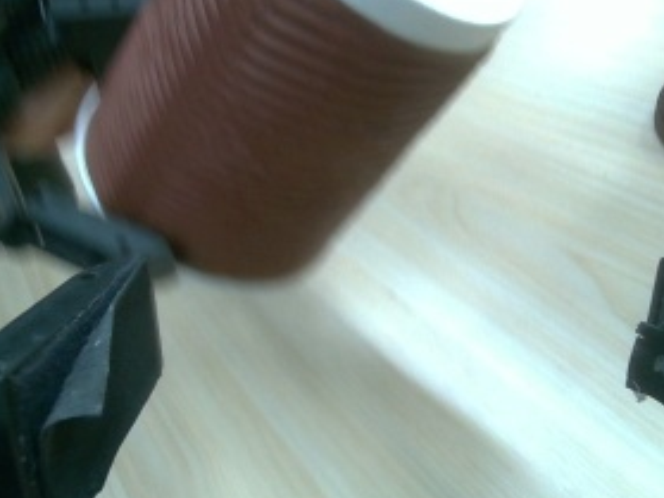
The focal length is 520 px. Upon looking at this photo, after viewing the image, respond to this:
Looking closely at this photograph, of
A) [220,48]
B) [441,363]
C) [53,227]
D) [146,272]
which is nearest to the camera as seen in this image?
[146,272]

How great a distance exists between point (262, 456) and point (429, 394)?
0.071 meters

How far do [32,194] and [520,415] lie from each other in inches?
7.07

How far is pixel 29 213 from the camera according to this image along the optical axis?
0.473ft

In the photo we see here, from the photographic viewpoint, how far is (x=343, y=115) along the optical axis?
11.1cm

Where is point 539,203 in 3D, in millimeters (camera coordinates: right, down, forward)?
(105, -23, 257)

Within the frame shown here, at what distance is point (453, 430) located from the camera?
19.4 cm

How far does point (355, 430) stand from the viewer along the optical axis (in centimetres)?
20.4

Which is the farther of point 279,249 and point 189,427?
point 189,427

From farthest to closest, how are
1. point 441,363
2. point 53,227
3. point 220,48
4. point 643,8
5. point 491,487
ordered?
point 643,8 → point 441,363 → point 491,487 → point 53,227 → point 220,48

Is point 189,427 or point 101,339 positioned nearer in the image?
point 101,339

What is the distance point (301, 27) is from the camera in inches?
3.85

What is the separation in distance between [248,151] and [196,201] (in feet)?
0.081

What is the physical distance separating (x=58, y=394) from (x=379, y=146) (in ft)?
0.274

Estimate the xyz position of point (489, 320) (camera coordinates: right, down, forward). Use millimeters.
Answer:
(68, 31, 221)

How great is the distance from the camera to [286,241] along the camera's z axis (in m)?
0.146

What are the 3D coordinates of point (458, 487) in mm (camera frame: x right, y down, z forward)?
(44, 84, 181)

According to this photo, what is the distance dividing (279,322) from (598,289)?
14.3 cm

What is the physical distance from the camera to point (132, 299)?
0.082 metres

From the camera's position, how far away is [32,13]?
0.560ft

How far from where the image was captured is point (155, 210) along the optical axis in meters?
0.144

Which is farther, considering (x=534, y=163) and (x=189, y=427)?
(x=534, y=163)

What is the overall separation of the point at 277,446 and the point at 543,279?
0.134 metres
